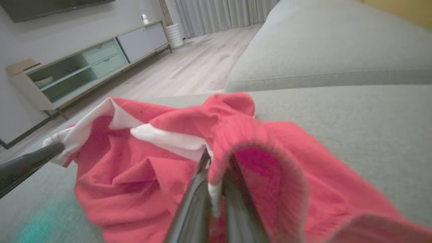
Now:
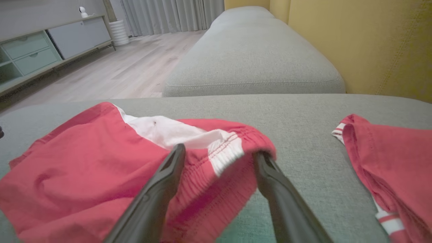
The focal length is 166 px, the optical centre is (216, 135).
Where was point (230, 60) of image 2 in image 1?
[308, 47]
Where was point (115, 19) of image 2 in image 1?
[171, 22]
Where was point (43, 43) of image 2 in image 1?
[113, 49]
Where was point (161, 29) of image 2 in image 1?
[213, 28]
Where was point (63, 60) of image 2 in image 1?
[129, 63]
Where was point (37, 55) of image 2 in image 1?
[109, 60]
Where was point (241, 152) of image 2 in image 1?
moved
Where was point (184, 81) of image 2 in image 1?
[252, 74]
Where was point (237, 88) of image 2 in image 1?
[320, 79]
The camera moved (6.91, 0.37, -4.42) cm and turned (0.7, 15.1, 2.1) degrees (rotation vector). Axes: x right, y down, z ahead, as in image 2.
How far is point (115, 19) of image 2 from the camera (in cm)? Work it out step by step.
Match in image 1: (171, 22)
Lens distortion: small
Without the rotation = (171, 22) rotated by (-0.7, -15.1, -2.1) degrees = (115, 14)
Parallax in y = 14 - 19 = -5 px, too small to triangulate
Depth: about 275.2 cm
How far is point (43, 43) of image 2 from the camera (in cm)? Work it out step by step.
Match in image 1: (113, 49)
Lens distortion: too large to triangulate
Depth: about 159.4 cm
